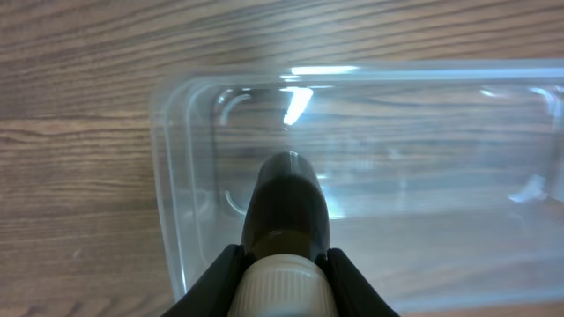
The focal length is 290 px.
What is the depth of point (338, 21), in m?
0.210
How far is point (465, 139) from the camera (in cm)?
24.3
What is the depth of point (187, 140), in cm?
22.3
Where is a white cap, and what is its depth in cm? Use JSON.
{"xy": [283, 289], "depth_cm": 7.0}
